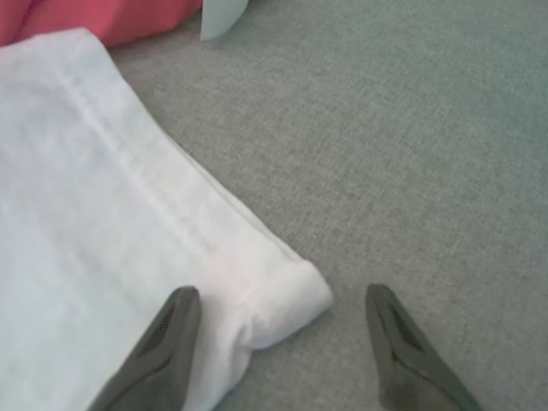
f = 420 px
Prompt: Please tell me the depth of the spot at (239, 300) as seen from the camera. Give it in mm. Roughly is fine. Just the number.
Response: 102

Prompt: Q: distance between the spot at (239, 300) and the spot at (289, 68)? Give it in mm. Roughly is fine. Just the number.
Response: 103

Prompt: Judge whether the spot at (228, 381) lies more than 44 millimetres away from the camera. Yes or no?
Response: yes

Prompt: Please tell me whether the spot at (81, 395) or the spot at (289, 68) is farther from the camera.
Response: spot at (289, 68)

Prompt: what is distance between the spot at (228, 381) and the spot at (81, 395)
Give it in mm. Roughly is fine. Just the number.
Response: 32

